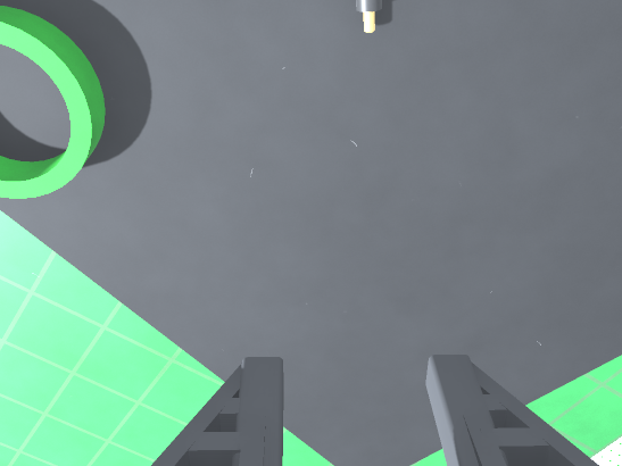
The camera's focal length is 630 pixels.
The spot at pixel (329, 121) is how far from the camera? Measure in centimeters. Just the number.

34.1

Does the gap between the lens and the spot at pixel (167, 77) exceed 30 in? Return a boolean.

false

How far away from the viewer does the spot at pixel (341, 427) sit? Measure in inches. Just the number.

18.6

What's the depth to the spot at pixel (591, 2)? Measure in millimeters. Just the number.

307

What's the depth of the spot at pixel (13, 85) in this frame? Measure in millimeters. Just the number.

330

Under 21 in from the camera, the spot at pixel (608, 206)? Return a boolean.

true

